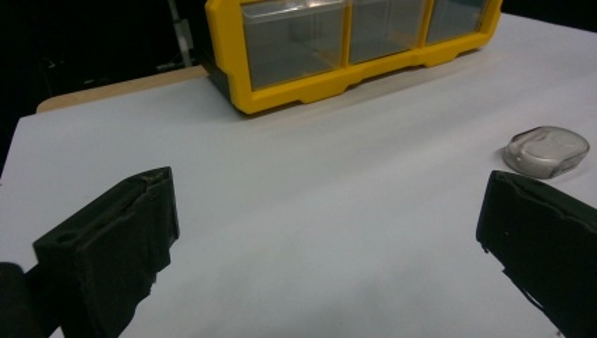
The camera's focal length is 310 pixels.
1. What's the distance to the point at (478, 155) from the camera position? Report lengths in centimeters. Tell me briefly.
The point at (478, 155) is at a depth of 26.5cm.
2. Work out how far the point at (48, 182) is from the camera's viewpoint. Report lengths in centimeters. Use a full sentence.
The distance from the camera to the point at (48, 182) is 25.2cm.
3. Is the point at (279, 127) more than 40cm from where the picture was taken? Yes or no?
no
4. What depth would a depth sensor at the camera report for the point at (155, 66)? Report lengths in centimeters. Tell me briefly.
The point at (155, 66) lies at roughly 127.8cm from the camera.
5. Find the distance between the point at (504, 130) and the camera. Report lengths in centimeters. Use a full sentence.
By my estimate, the point at (504, 130) is 29.3cm from the camera.
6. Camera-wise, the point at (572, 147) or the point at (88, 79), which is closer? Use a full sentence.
Between the point at (572, 147) and the point at (88, 79), the one closer to the camera is the point at (572, 147).
